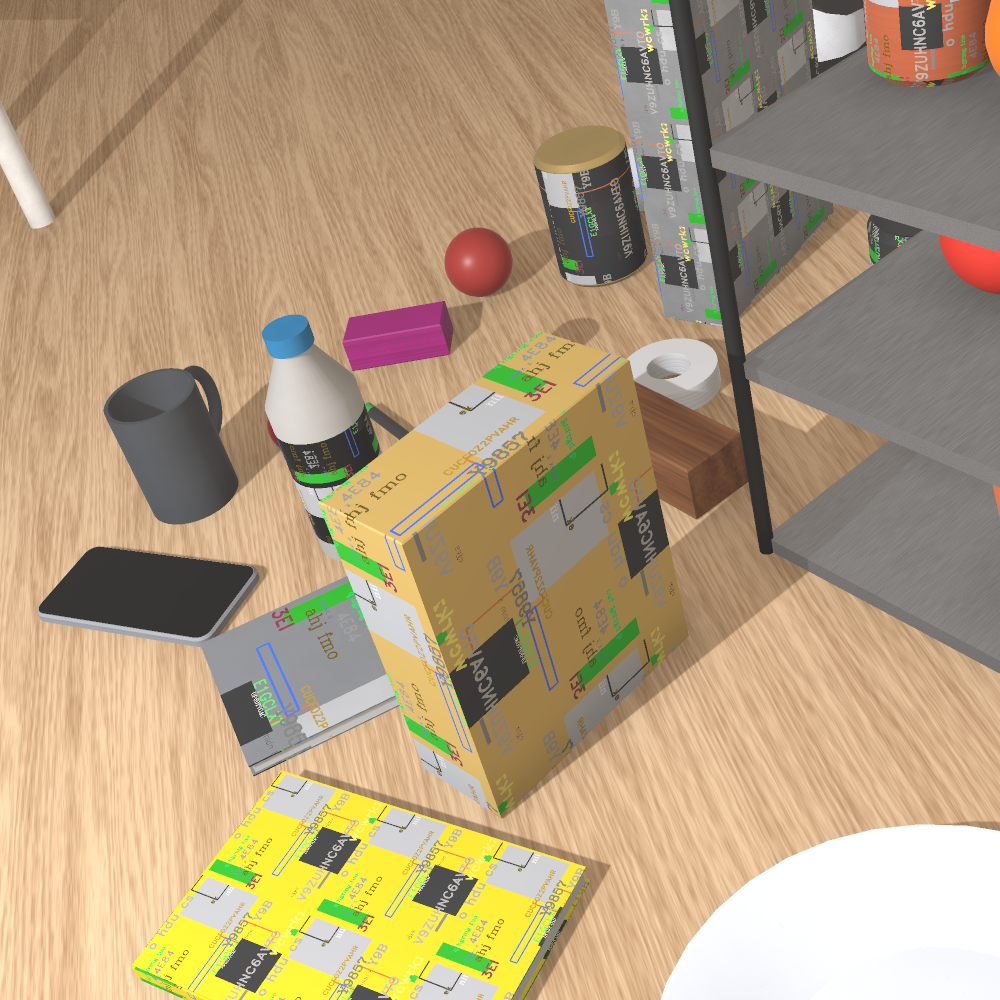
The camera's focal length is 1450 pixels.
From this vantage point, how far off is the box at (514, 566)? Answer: about 719 millimetres
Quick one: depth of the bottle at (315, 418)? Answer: about 907 millimetres
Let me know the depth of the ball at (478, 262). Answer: about 1174 millimetres
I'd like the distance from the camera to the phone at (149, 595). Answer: about 990 millimetres
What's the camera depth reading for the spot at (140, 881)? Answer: about 804 millimetres
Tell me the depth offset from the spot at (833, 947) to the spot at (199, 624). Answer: about 288 millimetres
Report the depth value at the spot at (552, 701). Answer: about 776 millimetres
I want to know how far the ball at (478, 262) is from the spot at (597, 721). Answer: about 486 millimetres
